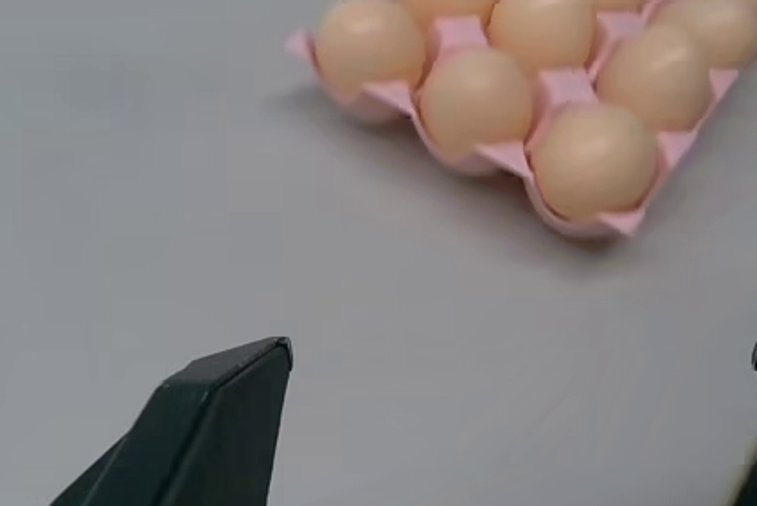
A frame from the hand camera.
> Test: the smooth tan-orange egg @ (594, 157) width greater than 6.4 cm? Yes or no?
no
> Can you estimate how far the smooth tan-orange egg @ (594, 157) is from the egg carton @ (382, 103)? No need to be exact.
approx. 7 cm
